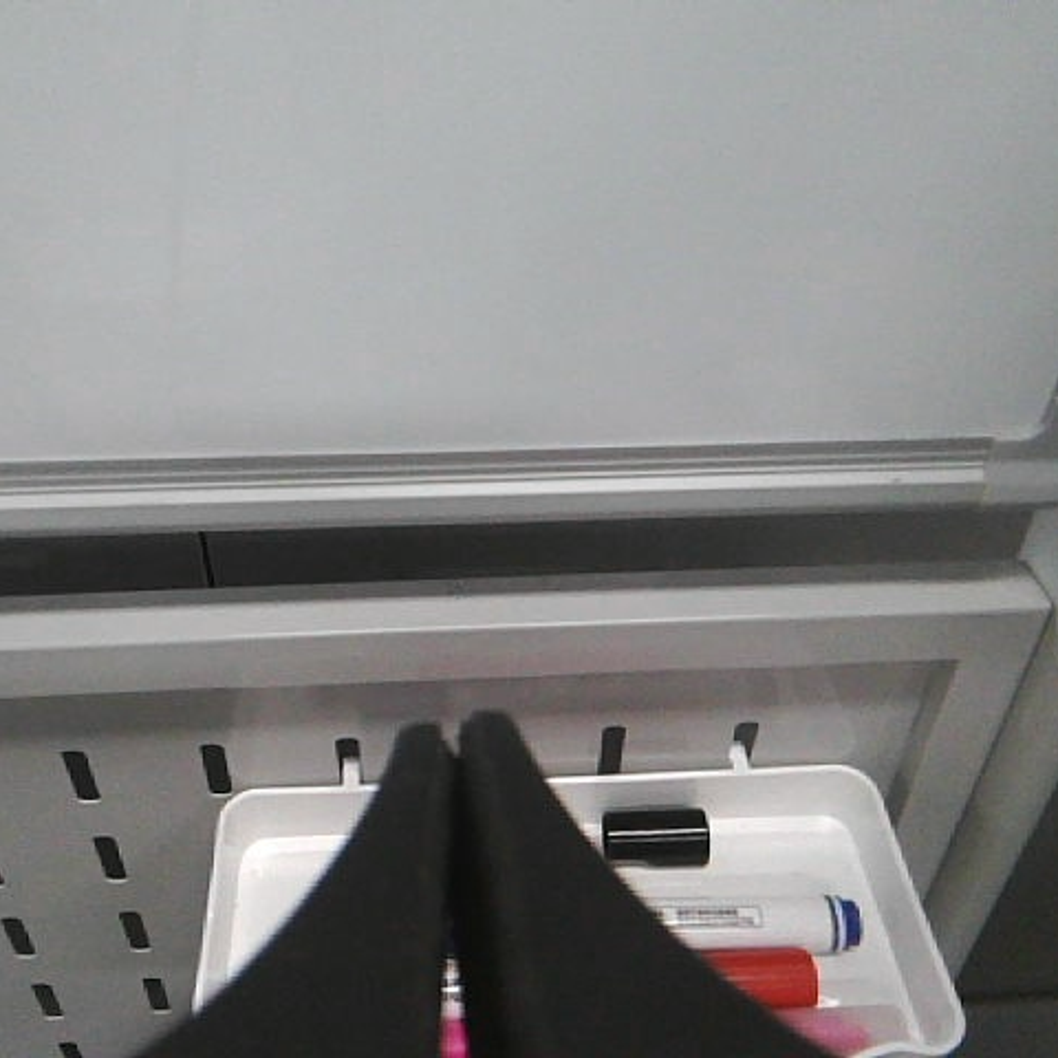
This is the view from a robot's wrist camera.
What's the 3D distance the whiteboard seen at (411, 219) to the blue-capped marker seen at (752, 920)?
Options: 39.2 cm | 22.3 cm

22.3 cm

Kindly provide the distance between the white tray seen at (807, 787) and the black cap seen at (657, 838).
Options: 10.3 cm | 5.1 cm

5.1 cm

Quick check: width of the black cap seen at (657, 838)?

1.6 cm

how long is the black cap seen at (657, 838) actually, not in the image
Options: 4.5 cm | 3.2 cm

3.2 cm

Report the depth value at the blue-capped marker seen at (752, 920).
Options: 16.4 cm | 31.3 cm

31.3 cm

